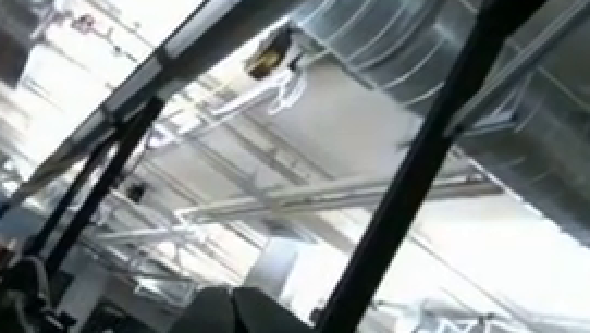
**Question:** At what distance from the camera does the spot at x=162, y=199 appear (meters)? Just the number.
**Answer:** 5.529

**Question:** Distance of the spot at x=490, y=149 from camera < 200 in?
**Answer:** yes

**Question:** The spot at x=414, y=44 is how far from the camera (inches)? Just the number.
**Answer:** 106.4

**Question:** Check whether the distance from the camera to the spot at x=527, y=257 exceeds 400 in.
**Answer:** no

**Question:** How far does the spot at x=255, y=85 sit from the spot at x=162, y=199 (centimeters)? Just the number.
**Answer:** 191.4

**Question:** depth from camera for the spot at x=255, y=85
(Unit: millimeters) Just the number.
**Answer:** 3956

